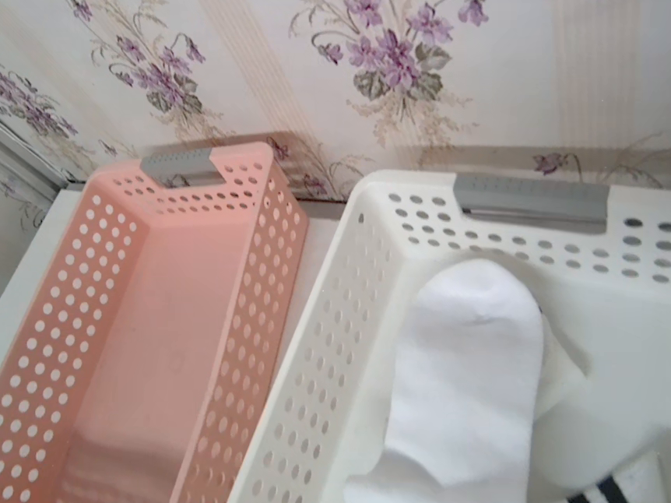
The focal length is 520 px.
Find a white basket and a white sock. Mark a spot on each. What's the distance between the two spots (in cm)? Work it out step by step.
White basket: pixel (653, 293), depth ≈ 30.2 cm
White sock: pixel (456, 458), depth ≈ 27.1 cm
Offset across the image ≈ 14.5 cm
Depth offset = 30.2 - 27.1 = 3.1 cm
Total distance = √(offset across the image² + depth offset²) = √(14.5² + 3.1²) = 14.8 cm
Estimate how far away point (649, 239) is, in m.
0.271
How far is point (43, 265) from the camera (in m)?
0.615
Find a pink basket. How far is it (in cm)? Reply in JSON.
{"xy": [118, 419], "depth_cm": 44.8}
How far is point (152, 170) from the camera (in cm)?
46.4
